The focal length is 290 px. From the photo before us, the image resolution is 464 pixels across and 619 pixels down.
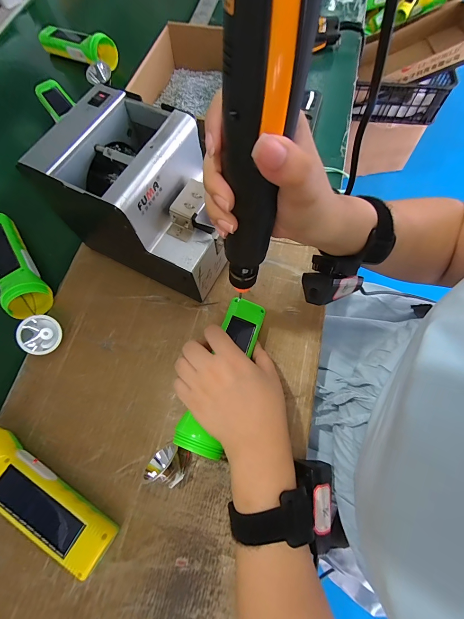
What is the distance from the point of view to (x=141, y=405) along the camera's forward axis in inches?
12.97

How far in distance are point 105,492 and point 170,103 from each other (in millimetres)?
554

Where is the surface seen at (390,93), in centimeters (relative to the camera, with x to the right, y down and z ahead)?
(53.1, -72.2, 98.4)

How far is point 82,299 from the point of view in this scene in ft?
1.234

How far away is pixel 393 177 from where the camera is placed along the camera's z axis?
1.314 meters

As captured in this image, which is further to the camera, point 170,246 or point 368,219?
point 170,246

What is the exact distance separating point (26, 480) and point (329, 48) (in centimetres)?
76.8

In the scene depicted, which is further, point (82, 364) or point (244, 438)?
point (82, 364)

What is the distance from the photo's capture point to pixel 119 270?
0.387 metres

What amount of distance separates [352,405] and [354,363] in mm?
92

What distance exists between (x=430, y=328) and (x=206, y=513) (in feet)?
0.857

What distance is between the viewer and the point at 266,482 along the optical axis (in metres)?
0.225

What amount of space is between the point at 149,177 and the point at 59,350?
0.759ft

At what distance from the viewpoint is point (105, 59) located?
1.857 feet

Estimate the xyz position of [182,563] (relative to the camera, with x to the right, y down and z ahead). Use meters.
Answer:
(-0.046, 0.237, 0.275)

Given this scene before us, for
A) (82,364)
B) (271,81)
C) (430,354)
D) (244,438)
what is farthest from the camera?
(82,364)

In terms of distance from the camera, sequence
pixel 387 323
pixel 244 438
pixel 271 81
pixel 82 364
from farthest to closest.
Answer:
pixel 387 323, pixel 82 364, pixel 244 438, pixel 271 81

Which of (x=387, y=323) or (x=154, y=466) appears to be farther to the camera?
(x=387, y=323)

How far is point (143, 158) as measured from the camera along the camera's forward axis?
0.263 metres

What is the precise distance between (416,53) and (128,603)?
1611mm

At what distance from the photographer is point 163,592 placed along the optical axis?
0.882 feet

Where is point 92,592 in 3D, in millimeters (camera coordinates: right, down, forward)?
(-127, 258, 269)

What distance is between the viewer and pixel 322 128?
46.3 centimetres
